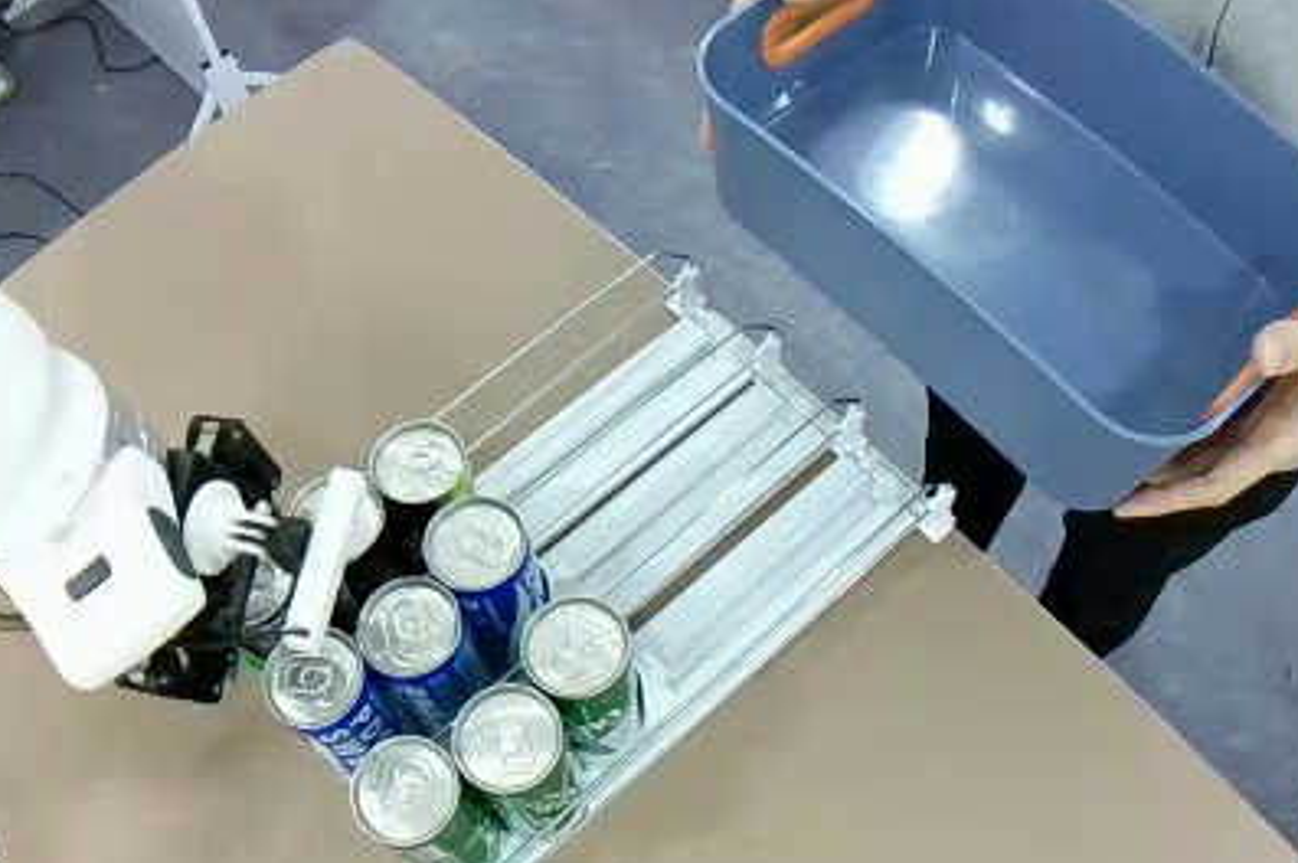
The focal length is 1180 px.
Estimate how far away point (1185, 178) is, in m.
0.541
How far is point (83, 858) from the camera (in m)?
0.660
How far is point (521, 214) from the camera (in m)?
0.825
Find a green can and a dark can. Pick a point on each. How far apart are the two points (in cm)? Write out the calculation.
Green can: at (580, 642), depth ≈ 54.9 cm
Dark can: at (478, 554), depth ≈ 56.9 cm
Difference in the image plane ≈ 6.6 cm
Depth difference = 56.9 − 54.9 = 2.0 cm
Straight-line distance = √(difference in the image plane² + depth difference²) = √(6.6² + 2.0²) = 6.9 cm
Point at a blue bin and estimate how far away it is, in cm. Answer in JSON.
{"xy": [985, 161], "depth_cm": 58.1}
